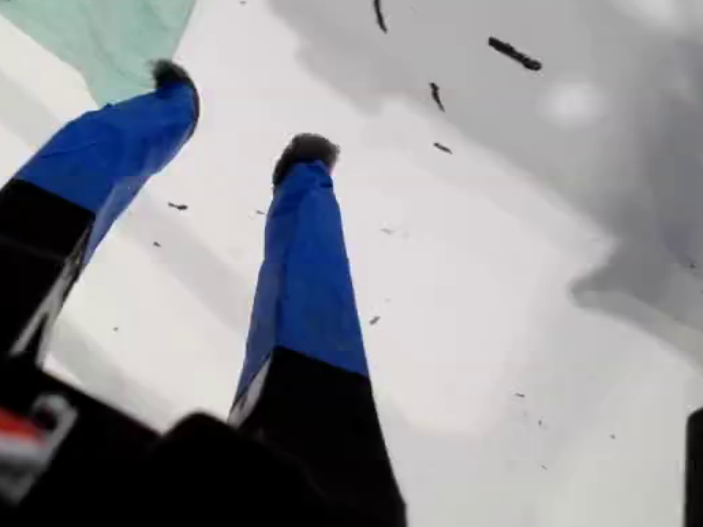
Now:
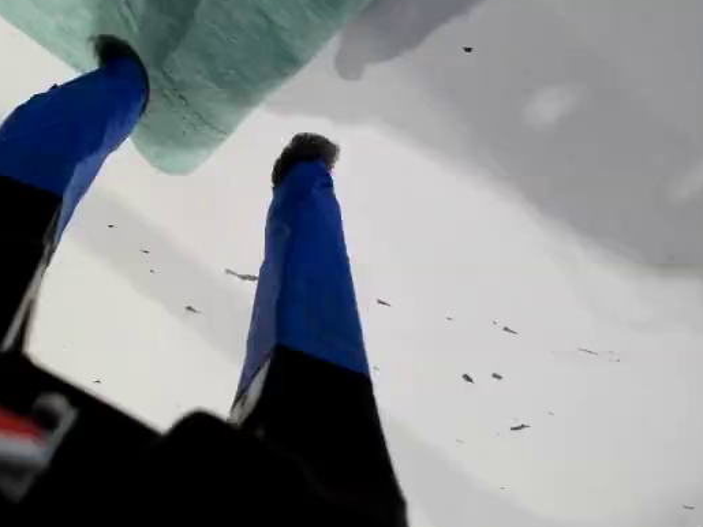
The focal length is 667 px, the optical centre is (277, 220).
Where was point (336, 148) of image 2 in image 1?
moved
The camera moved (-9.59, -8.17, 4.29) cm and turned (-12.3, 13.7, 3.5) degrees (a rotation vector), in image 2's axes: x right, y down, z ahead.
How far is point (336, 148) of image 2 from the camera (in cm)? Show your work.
In image 1: it moved, so can't triangulate
Estimated depth: about 15.0 cm
